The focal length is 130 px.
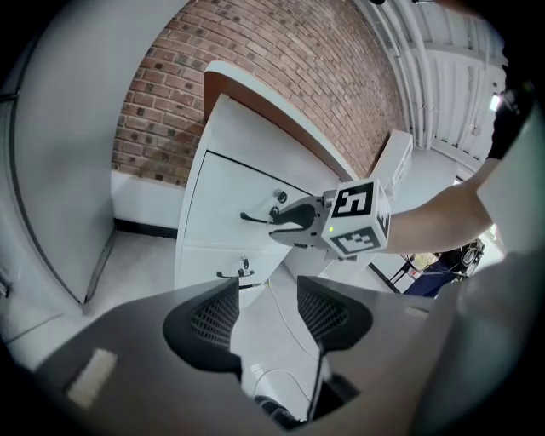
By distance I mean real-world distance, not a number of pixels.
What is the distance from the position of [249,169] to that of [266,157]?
0.035m

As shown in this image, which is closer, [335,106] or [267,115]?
[267,115]

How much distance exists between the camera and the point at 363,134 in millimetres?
1015

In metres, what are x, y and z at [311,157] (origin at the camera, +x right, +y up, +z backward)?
(0.083, 0.118, -0.240)

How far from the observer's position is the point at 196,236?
9.14 inches

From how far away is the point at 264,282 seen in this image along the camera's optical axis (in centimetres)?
47.0

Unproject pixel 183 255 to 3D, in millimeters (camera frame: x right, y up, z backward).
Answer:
(-189, -87, -243)

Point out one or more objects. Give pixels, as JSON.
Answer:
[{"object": "rough red brick wall", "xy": [271, 58]}]

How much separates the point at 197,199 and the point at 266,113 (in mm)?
168

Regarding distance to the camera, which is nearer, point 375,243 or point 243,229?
point 375,243

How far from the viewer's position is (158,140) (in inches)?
17.76

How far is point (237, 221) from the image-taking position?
256 mm

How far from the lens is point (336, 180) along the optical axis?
12.62 inches

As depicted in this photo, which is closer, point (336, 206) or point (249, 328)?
point (336, 206)

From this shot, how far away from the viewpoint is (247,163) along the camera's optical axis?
0.198 meters

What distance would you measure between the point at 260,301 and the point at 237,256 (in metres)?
0.533

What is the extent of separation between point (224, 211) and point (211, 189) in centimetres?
5.0

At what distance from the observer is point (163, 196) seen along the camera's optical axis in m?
0.572
